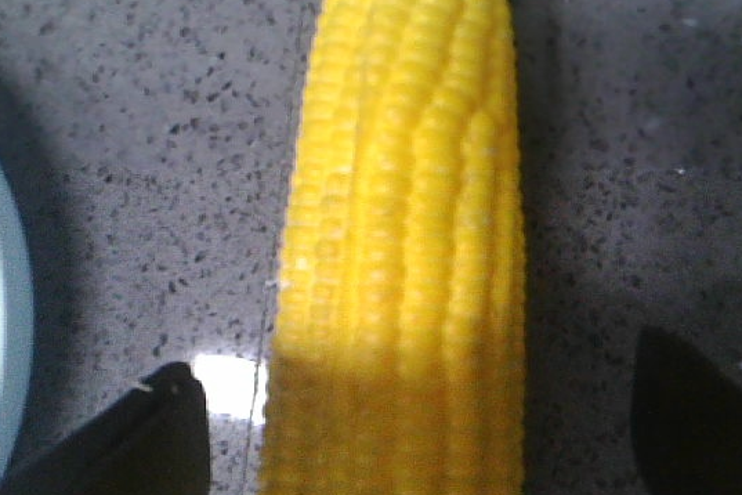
gripper tip distance to the round pale blue plate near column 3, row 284 - 0.114 meters
delta to the corn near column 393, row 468 (gripper frame) - left 0.006 meters / down 0.007 meters / back 0.007 meters
